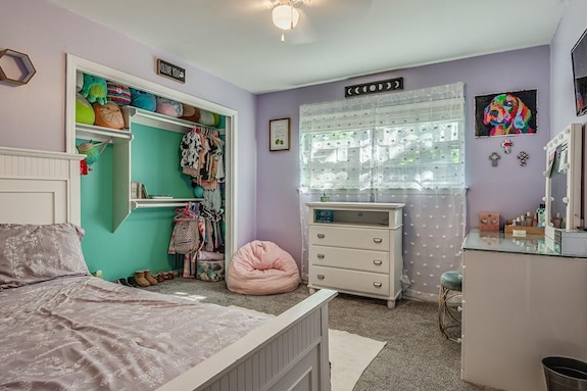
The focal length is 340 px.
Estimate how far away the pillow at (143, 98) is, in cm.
360.0
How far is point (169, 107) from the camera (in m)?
3.852
